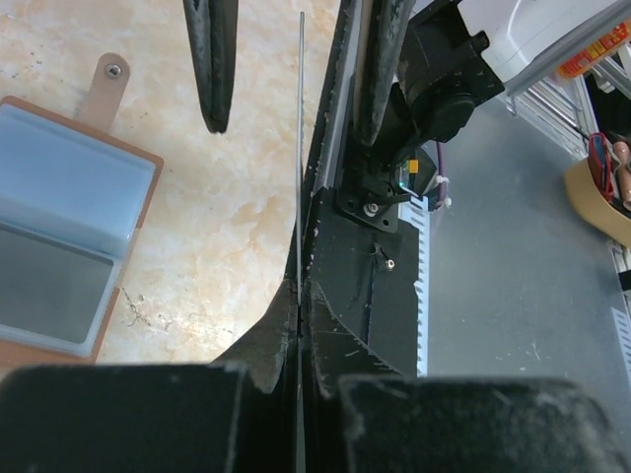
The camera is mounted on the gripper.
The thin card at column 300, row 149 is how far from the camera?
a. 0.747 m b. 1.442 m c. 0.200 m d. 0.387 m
d. 0.387 m
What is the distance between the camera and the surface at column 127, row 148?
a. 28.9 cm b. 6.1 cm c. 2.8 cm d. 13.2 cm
a. 28.9 cm
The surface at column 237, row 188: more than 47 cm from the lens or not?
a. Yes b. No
b. No
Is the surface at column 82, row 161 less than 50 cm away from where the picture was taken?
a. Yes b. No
a. Yes
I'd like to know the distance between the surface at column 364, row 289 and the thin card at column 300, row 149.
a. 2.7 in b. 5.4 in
b. 5.4 in
